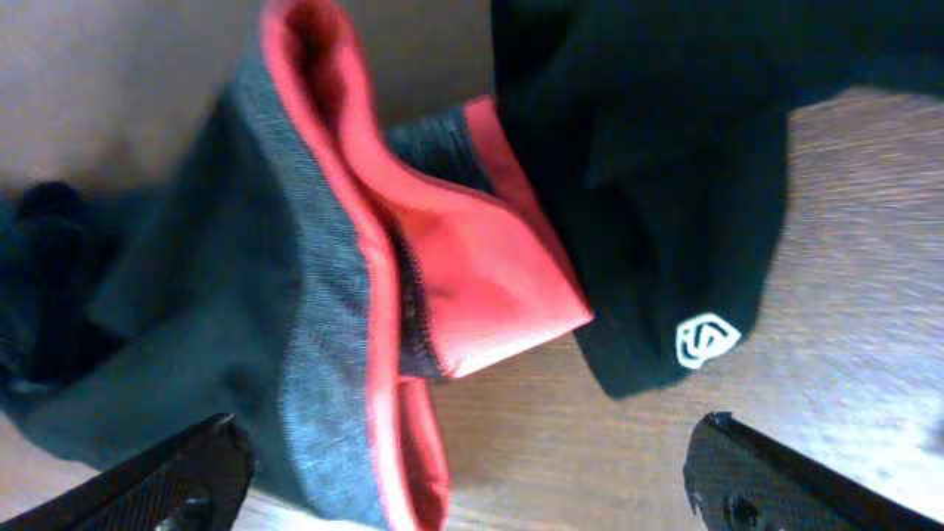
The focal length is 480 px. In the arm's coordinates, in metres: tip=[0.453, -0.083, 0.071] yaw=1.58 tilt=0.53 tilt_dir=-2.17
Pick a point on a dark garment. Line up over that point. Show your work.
Dark garment: pixel (654, 87)
Where the gripper would land: (568, 338)
Gap right in the picture ≈ 0.026 m
Gap up in the picture ≈ 0.076 m
Picture right, in the arm's axes = (cos(yaw), sin(yaw)) = (cos(1.58), sin(1.58)) = (-0.009, 1.000)
Picture up, in the arm's axes = (-sin(yaw), cos(yaw)) = (-1.000, -0.009)
Move = gap right · picture right + gap up · picture up = 0.026 · (-0.009, 1.000) + 0.076 · (-1.000, -0.009) = (-0.076, 0.025) m
New position = tip + move = (0.453, -0.083) + (-0.076, 0.025) = (0.377, -0.058) m
Distance to move = √((-0.076)² + 0.025²) = 0.080 m
Lined up already (within 0.02 m)? 0.080 ≥ 0.02, so no
